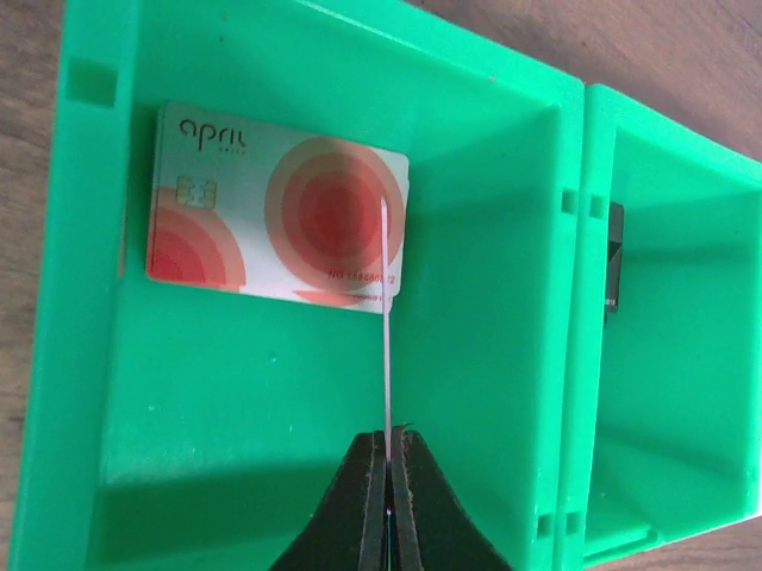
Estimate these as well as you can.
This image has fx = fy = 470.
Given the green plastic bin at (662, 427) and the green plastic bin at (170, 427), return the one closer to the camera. That would be the green plastic bin at (170, 427).
